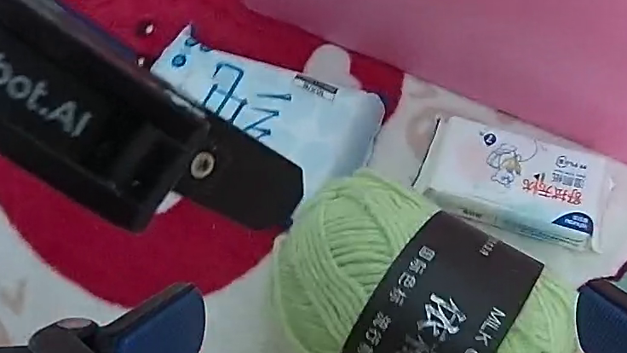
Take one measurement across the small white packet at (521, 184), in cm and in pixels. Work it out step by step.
Physical size ≈ 8.2 cm
Opposite edges: (425, 158), (603, 206)
Apparent size = √((603 - 425)² + (206 - 158)²) = 184 px
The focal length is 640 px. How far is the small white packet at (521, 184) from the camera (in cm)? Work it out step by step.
Distance = focal length × physical size / apparent size = 640 × 8.2 / 184 = 28.5 cm
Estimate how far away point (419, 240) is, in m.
0.20
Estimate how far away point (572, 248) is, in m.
0.27
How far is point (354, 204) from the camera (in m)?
0.21
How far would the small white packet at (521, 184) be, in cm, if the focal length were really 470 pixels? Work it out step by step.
Distance = focal length × physical size / apparent size = 470 × 8.2 / 184 = 20.9 cm
